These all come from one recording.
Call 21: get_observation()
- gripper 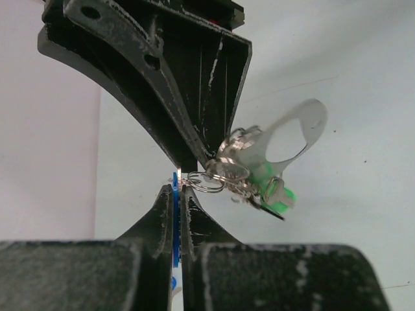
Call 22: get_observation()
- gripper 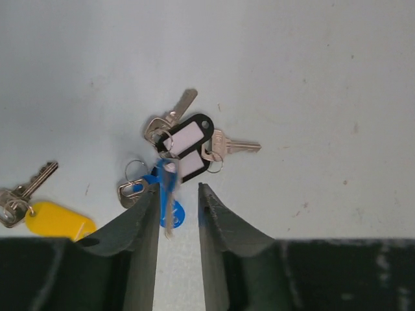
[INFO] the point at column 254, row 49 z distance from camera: 0.227 meters
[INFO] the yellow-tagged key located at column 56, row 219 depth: 0.184 meters
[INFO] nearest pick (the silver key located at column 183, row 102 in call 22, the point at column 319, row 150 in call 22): the silver key located at column 183, row 102 in call 22
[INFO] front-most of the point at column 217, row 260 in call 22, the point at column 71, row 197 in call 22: the point at column 217, row 260 in call 22
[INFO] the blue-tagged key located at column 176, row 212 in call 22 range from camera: 0.212 meters
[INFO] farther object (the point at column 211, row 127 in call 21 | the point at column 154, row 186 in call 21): the point at column 154, row 186 in call 21
